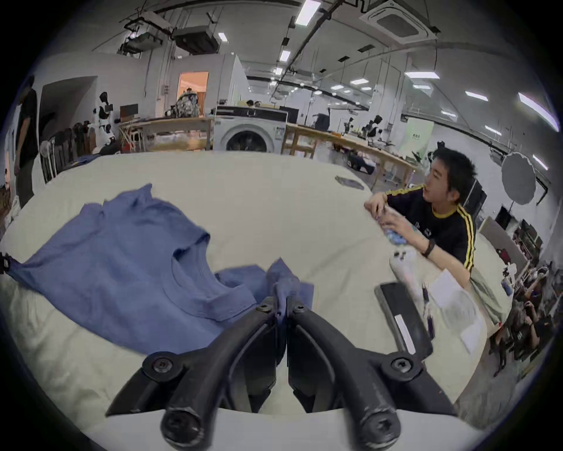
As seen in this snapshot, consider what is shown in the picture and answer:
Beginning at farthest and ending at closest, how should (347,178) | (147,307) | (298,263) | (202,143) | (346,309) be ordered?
(202,143) > (347,178) > (298,263) > (346,309) > (147,307)

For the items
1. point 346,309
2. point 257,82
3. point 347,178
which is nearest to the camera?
point 346,309

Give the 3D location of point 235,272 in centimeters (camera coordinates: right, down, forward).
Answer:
(-7.0, 7.1, 23.9)

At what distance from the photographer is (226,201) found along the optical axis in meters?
0.408

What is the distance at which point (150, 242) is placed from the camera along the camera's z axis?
0.764 feet

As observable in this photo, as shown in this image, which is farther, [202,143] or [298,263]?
[202,143]

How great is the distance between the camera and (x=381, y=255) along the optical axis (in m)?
0.339

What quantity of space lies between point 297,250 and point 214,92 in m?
6.543

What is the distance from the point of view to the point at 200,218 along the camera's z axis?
33.6 cm

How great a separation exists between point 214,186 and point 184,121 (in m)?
1.222

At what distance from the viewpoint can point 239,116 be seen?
43.93 inches

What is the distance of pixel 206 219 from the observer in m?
0.339

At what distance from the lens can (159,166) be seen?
55.7 cm

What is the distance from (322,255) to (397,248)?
24.2 centimetres

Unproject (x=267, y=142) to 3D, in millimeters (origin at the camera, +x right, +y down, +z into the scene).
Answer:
(-119, -704, 1293)

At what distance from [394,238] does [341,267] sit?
0.781 feet

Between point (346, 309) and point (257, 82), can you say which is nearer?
point (346, 309)

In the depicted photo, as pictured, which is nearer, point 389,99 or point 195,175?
point 195,175

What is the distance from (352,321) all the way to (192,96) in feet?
6.172

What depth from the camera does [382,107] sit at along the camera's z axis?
14.318 ft

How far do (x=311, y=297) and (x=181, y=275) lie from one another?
193 mm

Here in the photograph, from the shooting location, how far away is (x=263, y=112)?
1.128 metres

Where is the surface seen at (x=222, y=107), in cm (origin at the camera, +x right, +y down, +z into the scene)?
(-47.0, -93.9, 105.8)
